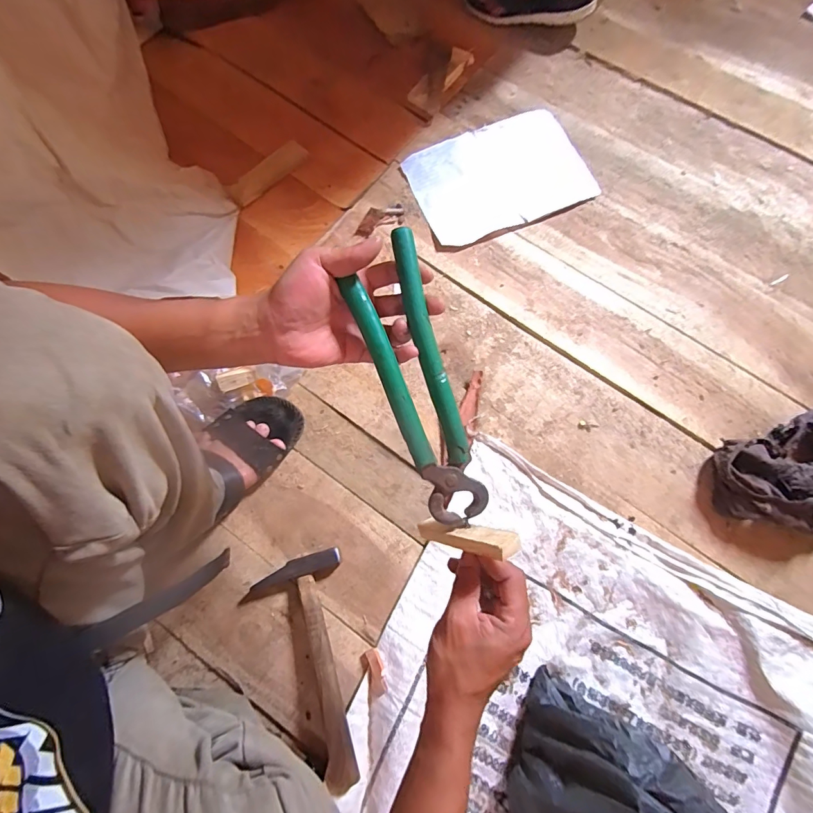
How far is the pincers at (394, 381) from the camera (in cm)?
35.8
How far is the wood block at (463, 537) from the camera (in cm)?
35.4
